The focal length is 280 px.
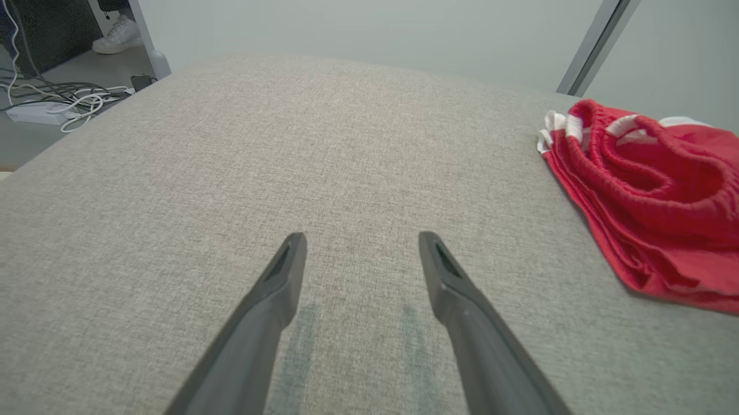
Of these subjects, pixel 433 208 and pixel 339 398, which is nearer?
pixel 339 398

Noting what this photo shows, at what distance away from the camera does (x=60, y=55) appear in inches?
45.00

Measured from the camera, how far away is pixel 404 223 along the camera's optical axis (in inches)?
6.53

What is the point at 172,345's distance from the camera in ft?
0.390

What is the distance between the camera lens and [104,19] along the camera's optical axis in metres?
1.273

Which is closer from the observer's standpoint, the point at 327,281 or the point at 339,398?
the point at 339,398

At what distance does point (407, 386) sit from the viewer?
0.115m

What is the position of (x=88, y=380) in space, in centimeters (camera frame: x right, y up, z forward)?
(-11.5, -6.5, 10.9)

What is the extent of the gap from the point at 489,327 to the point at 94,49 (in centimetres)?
197.3

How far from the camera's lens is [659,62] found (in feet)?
1.764

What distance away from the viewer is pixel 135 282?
5.32 inches

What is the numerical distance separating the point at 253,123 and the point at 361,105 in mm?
96

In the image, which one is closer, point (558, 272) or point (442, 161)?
point (558, 272)

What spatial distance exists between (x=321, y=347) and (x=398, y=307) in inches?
1.52

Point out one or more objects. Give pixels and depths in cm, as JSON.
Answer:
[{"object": "garment", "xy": [652, 190], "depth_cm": 15.7}]

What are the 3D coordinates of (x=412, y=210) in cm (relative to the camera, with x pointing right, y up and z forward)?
(2.7, 0.7, 17.3)

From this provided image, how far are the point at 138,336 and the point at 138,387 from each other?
2.1cm

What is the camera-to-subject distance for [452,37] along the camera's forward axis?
0.568m
